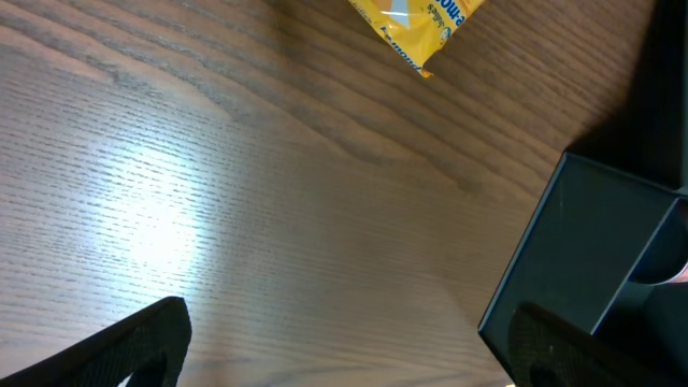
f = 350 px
- Tell me the gap between the fingertips and the yellow packet at pixel (414, 23).
a. 15 centimeters b. 31 centimeters c. 66 centimeters
- a.
